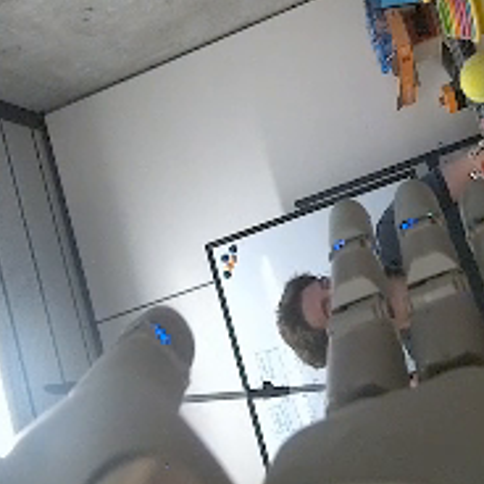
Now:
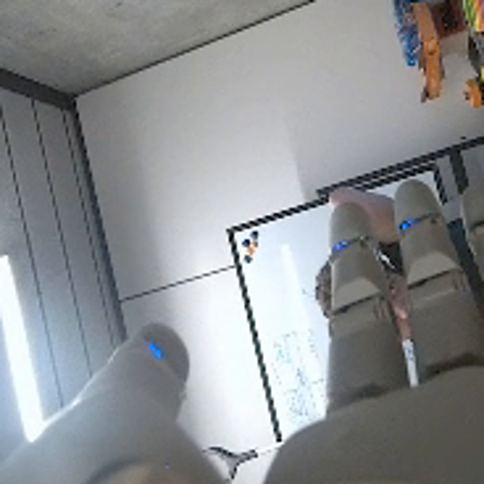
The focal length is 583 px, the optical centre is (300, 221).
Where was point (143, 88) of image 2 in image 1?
[114, 104]
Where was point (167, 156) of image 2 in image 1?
[140, 172]
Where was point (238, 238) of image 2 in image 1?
[216, 253]
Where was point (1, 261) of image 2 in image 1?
out of view
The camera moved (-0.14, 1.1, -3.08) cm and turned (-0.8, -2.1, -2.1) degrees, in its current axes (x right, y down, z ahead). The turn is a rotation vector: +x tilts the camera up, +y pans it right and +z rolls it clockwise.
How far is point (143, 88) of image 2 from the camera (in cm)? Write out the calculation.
Match in image 1: (114, 104)
Lens distortion: small, but non-square pixels can throw off triangulation
Depth ≈ 254.4 cm
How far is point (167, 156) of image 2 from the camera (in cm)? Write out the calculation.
Match in image 1: (140, 172)
Lens distortion: small, but non-square pixels can throw off triangulation
Depth ≈ 249.7 cm
